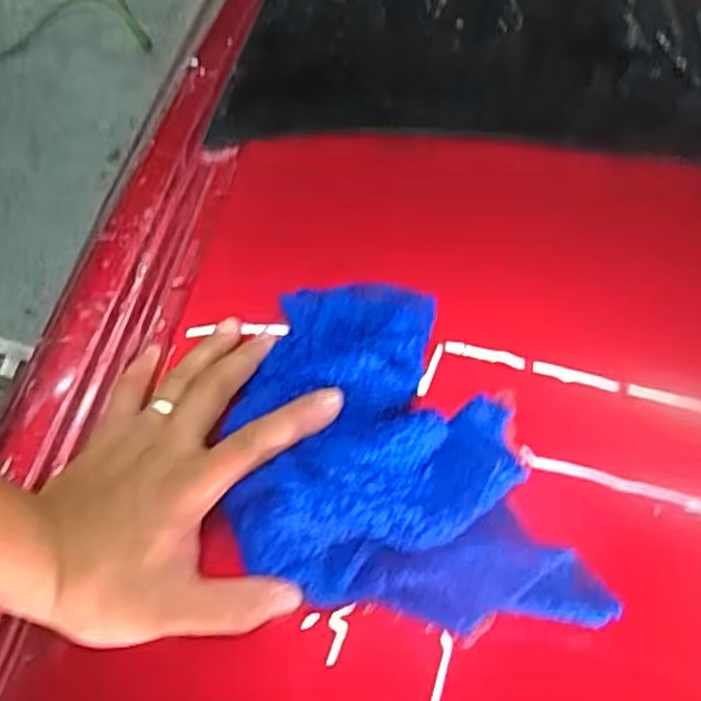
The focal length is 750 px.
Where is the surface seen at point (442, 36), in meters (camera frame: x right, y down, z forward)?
(0.078, -0.268, 0.637)

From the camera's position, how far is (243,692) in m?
0.649

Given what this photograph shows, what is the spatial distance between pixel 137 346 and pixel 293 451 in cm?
15.3

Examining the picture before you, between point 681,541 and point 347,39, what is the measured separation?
0.775 m

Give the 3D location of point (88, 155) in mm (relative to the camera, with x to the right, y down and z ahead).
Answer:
(-802, -598, 2291)

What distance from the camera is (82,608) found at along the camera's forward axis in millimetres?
354

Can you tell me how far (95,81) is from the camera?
2321 mm

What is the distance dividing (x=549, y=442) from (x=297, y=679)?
0.489 metres

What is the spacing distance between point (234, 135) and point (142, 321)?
0.597 ft

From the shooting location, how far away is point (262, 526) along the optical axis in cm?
36.7

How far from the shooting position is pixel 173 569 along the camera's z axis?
14.16 inches

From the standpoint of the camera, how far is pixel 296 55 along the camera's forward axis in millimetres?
646

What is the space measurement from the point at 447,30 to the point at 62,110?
2002 mm

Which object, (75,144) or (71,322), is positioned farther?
(75,144)

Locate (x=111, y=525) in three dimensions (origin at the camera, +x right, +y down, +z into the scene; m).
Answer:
(-0.117, 0.086, 0.367)

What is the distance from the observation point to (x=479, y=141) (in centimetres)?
54.6

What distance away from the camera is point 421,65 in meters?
0.610

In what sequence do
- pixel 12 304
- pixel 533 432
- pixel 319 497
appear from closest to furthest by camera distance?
1. pixel 319 497
2. pixel 533 432
3. pixel 12 304

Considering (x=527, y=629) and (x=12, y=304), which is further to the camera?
(x=12, y=304)

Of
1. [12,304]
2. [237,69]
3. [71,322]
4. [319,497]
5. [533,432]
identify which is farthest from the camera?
[12,304]

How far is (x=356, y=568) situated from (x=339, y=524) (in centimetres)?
2.4

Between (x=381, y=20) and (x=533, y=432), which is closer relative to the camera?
(x=381, y=20)

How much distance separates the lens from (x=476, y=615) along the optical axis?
368 millimetres
